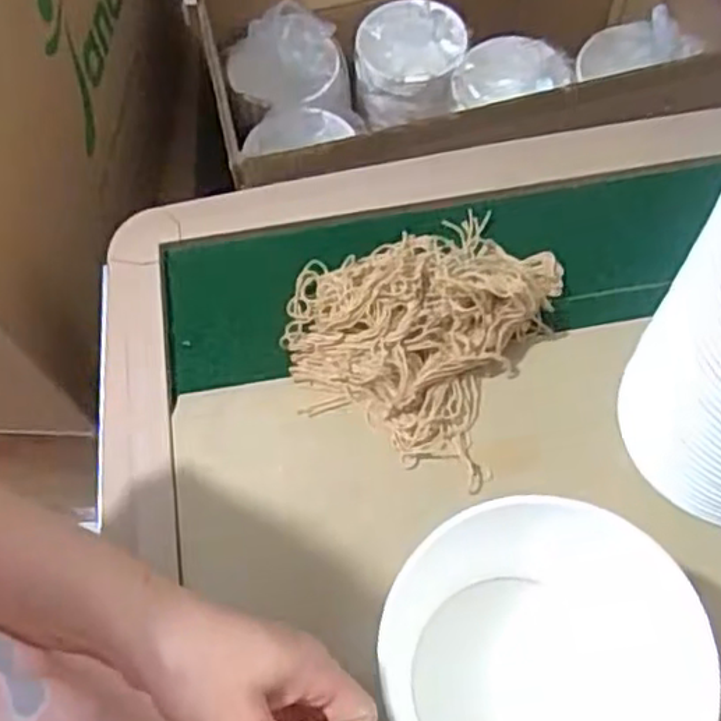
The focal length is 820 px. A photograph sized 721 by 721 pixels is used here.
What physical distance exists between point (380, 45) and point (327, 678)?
1.062m

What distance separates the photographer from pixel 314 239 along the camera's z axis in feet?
2.274

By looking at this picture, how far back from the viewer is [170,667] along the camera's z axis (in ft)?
1.068

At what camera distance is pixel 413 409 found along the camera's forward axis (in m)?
0.608

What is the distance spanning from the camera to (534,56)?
1.161m

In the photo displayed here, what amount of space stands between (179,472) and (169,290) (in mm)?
158

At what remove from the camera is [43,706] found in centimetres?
31.5

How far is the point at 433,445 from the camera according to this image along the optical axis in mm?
594

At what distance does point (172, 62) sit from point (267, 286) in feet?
1.978

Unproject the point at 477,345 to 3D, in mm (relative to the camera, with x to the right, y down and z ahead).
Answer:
(85, -11, 598)

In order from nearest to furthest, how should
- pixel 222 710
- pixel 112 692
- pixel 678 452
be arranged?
1. pixel 222 710
2. pixel 112 692
3. pixel 678 452

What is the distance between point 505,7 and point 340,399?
0.968 meters

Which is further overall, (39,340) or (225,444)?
(39,340)

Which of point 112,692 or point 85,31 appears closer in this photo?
point 112,692

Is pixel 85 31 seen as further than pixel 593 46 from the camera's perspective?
No

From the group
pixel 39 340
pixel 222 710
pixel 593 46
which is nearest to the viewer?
pixel 222 710

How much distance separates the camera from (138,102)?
97.0cm

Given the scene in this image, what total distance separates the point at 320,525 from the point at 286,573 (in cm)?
4.1

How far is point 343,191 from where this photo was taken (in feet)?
2.320

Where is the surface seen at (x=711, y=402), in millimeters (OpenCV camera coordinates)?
(219, 26, 514)

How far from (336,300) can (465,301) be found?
9.5 centimetres

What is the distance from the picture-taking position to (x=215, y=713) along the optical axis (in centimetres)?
32.7

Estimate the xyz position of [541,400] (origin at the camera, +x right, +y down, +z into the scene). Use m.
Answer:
(0.137, 0.030, 0.619)
